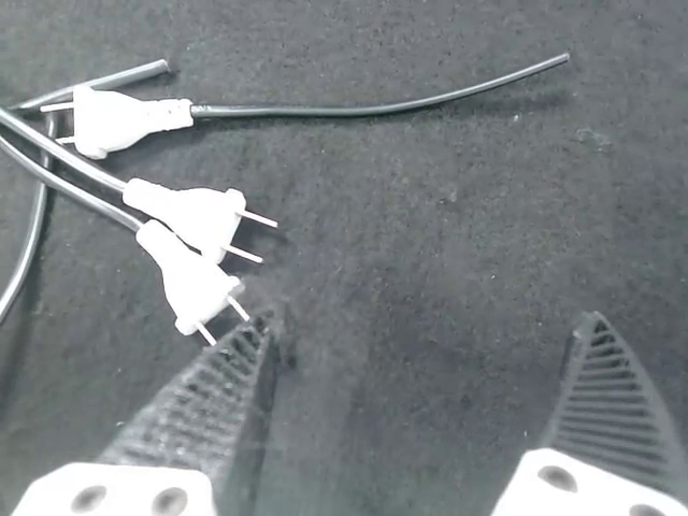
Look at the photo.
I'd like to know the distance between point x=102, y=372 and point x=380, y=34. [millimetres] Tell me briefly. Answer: About 151 millimeters.
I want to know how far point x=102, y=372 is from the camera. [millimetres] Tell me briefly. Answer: It's about 161 millimeters away.
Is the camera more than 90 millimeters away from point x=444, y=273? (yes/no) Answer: Yes
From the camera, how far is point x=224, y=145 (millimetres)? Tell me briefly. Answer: Looks like 174 millimeters.
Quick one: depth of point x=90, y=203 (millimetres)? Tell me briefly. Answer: About 171 millimeters from the camera.
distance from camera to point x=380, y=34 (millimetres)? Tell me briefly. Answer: Roughly 179 millimeters.
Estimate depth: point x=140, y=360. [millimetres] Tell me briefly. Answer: It's 161 millimeters away.
